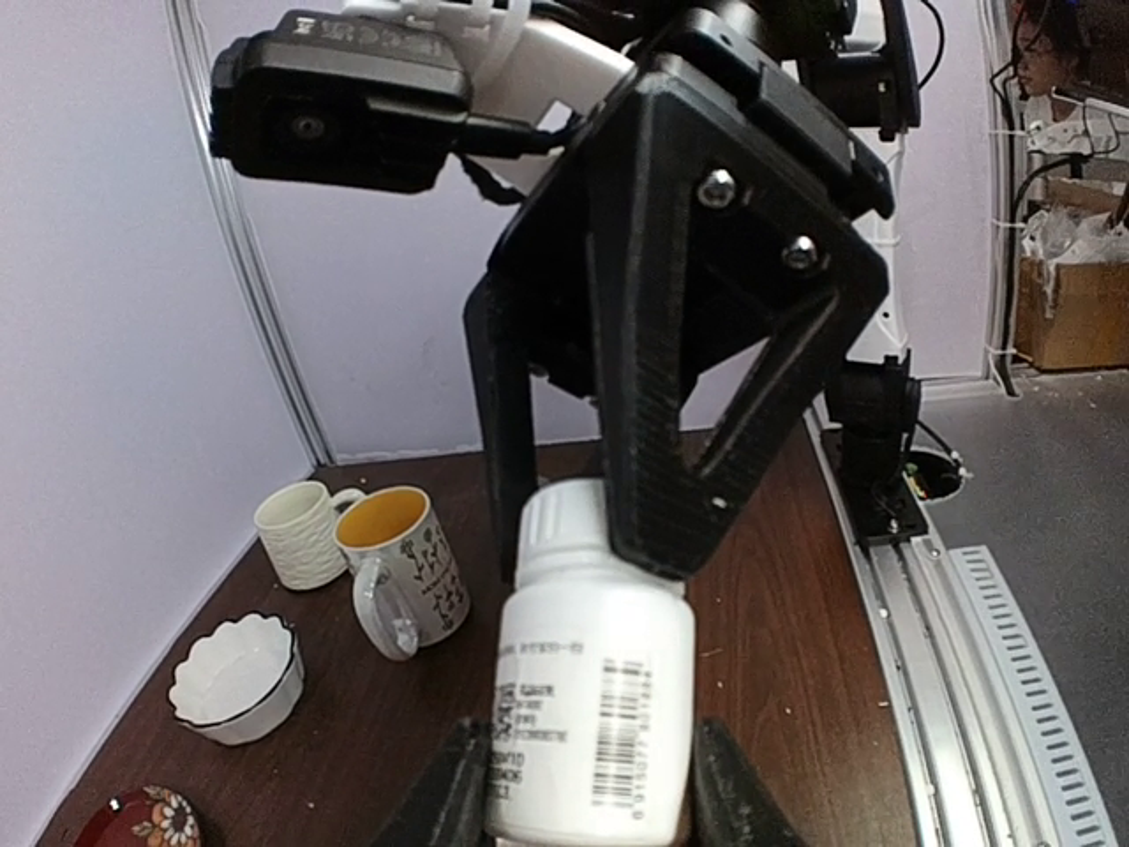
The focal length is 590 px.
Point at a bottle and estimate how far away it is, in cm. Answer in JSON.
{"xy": [591, 706], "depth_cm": 7.5}
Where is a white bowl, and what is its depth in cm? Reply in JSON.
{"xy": [235, 674], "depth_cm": 46.9}
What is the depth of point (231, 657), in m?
0.481
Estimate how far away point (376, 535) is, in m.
0.506
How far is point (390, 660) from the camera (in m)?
0.482
